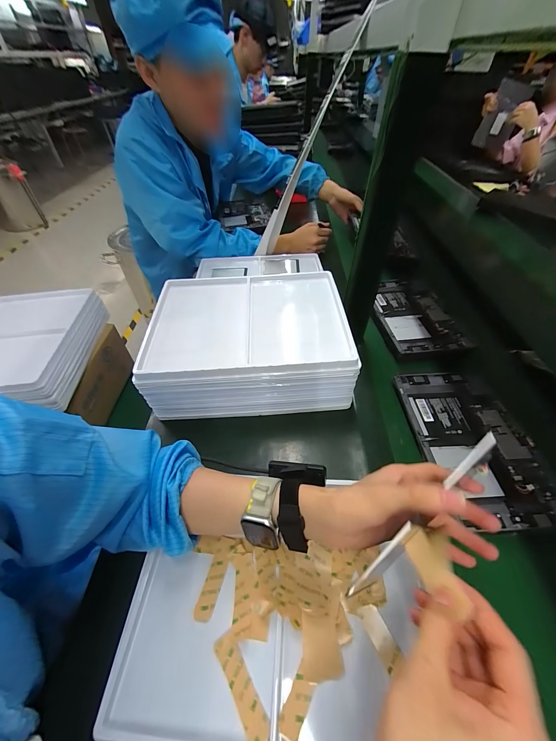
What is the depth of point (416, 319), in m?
0.618
